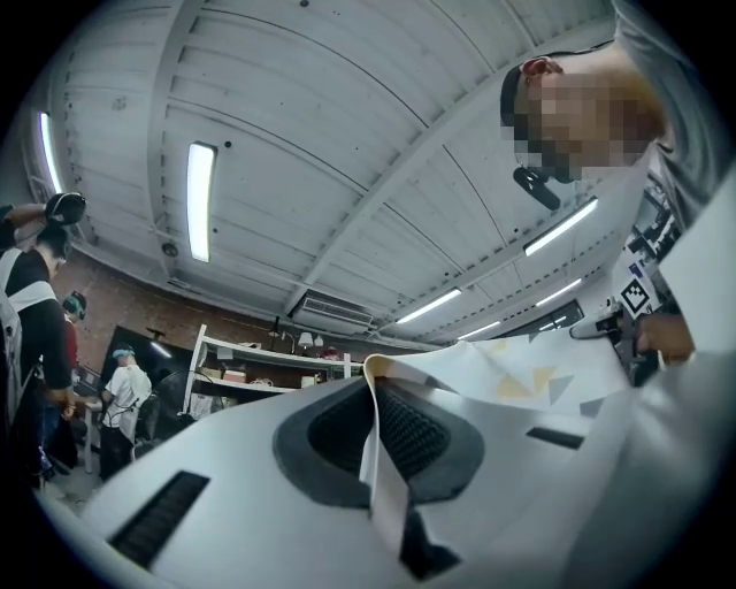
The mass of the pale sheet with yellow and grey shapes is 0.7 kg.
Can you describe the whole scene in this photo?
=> This is a fisheye view of an indoor workspace with a pale ceiling, long bright lights and a brick wall. A pale surface with a dark, textured oval-like piece fills the foreground, and a person with a blurred face leans in at the upper right. Several other people stand at the left, near white shelving that holds various items.
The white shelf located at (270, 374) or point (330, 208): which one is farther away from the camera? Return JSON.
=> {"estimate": "white shelf located at (270, 374)"}
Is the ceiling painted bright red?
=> No, it's pale grey or white.
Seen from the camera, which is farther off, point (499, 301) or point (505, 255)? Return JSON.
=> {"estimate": "point (499, 301)"}
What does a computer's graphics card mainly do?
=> It processes and produces the images shown on the screen.
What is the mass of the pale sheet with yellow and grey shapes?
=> Its mass is 0.7 kg.
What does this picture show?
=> It shows a wide-angle view of a workshop-like room with several people in it and a pale surface with dark parts close to the camera.
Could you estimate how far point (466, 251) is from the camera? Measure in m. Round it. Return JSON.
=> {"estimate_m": 2.2}
